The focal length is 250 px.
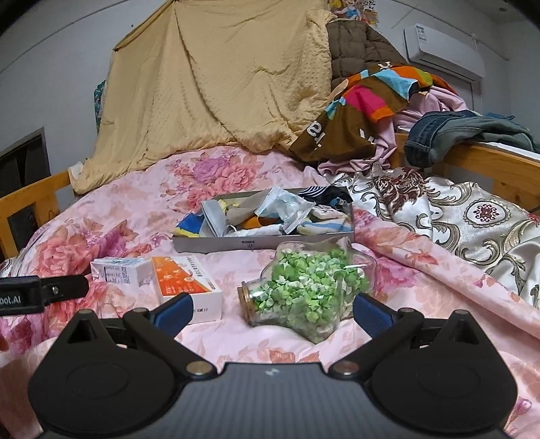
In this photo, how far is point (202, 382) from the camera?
5.0 cm

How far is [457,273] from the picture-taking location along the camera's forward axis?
0.23m

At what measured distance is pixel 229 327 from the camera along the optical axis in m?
0.28

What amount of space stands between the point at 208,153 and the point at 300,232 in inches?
25.01

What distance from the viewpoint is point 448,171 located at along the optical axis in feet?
1.42

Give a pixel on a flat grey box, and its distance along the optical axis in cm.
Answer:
(263, 244), 42.5 cm

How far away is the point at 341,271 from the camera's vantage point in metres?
0.29

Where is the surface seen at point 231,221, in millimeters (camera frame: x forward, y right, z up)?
(451, -76, 25)

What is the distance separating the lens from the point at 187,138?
88.2 cm

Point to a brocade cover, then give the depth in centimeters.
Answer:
(473, 220), 29.5 centimeters

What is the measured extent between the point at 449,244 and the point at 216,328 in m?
0.35

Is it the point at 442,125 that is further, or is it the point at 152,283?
the point at 442,125

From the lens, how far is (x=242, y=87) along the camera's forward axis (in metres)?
1.03

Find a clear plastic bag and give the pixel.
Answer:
(287,209)

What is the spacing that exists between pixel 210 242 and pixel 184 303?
34.2cm

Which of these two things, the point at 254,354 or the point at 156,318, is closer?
the point at 156,318

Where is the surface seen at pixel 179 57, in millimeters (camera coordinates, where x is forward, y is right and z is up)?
(960, -470, 885)

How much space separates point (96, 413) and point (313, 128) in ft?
2.88

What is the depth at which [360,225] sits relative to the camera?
0.45 m

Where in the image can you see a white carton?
[120,270]

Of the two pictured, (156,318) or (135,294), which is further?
(135,294)
